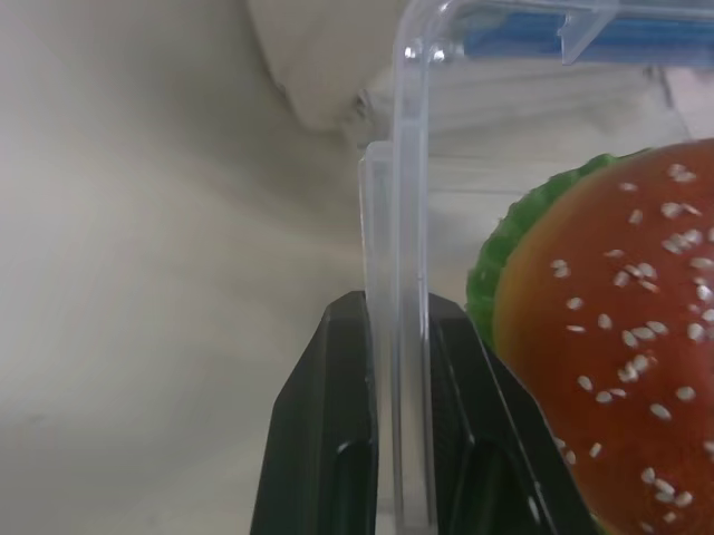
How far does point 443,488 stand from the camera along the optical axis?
68 mm

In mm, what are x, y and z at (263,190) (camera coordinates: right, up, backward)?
(-33, 28, -154)

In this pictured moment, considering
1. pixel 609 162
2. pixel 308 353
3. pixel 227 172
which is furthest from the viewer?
pixel 227 172

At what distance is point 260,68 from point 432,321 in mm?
122

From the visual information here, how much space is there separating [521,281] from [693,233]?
33 millimetres

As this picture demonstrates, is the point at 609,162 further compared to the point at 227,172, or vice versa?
the point at 227,172

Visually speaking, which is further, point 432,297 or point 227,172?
point 227,172

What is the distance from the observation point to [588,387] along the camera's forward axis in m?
0.081

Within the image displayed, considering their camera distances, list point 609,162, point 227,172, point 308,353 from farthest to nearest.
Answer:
point 227,172, point 609,162, point 308,353

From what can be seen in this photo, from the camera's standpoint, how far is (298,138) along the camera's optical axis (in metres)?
0.160

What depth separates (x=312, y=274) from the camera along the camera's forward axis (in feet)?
0.515

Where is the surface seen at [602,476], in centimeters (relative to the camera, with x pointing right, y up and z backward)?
(4.7, -3.9, -8.2)

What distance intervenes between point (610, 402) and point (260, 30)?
15.8cm

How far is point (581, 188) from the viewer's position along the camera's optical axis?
10.1cm

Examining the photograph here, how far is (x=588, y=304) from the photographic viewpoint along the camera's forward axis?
0.085 metres

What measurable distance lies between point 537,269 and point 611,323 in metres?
0.018

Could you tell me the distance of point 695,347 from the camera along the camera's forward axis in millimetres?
80

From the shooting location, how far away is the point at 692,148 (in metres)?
0.092

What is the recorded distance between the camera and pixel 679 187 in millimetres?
87

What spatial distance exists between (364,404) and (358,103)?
0.420ft

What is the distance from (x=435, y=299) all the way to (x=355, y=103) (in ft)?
0.334

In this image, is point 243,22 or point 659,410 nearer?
point 659,410

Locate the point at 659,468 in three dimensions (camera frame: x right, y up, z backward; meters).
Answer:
(0.055, -0.036, -0.078)
